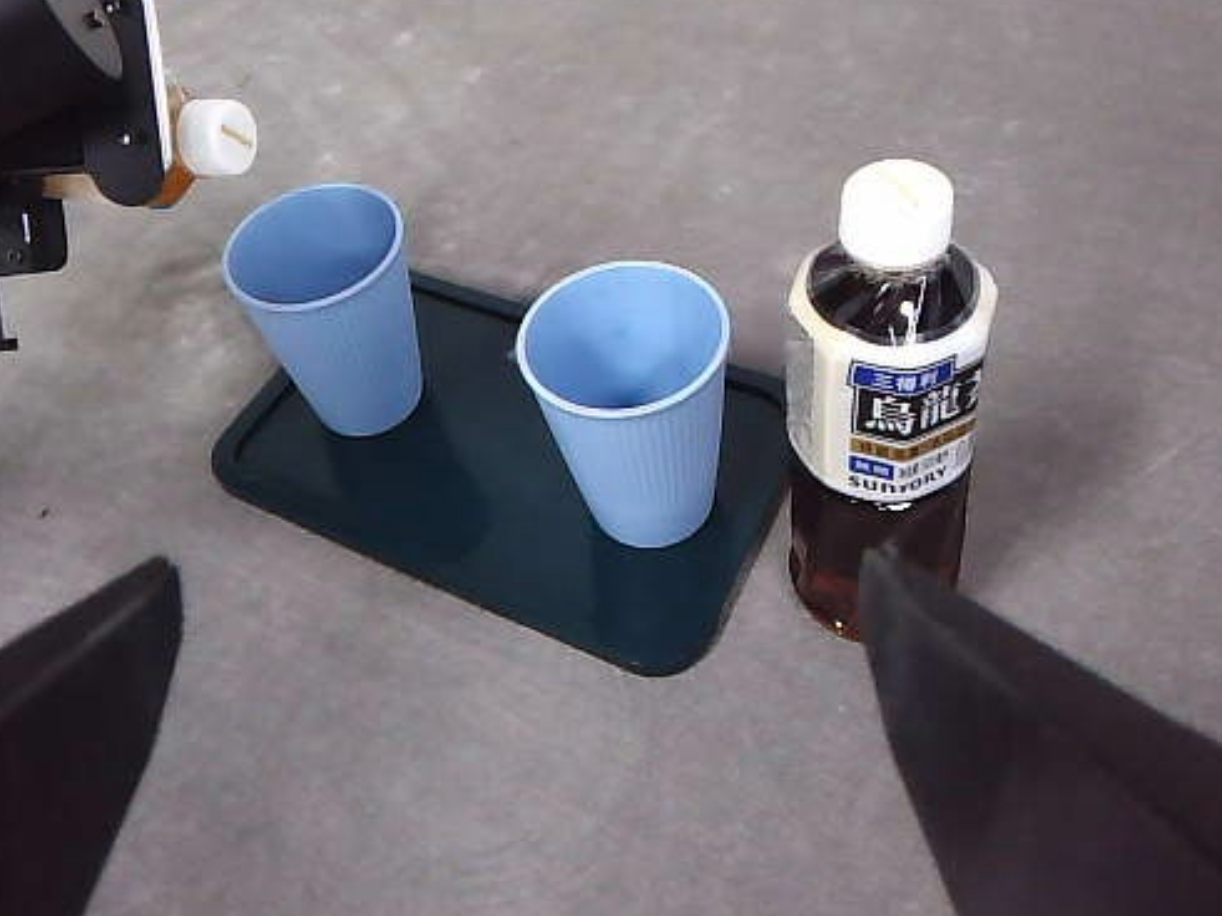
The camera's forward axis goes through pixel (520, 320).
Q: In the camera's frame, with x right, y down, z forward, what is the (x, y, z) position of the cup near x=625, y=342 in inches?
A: (1.8, 0.4, 19.0)
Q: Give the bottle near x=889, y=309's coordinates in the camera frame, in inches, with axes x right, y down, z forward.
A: (4.3, -0.1, 13.1)
